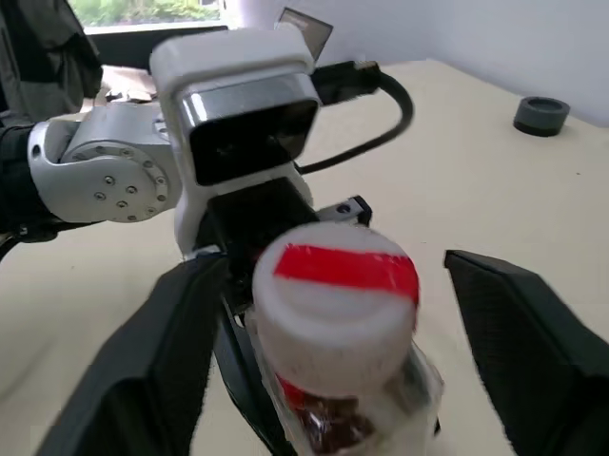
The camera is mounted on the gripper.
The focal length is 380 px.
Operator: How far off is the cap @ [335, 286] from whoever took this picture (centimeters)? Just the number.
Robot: 9
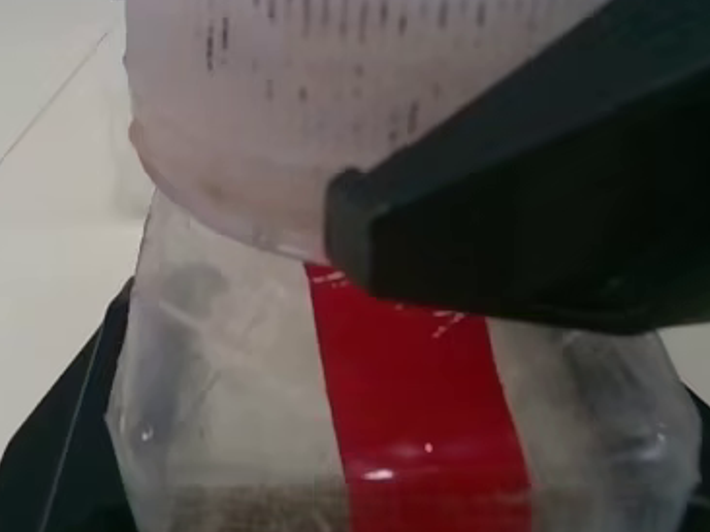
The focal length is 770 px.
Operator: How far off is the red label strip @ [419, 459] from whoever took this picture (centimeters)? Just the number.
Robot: 6
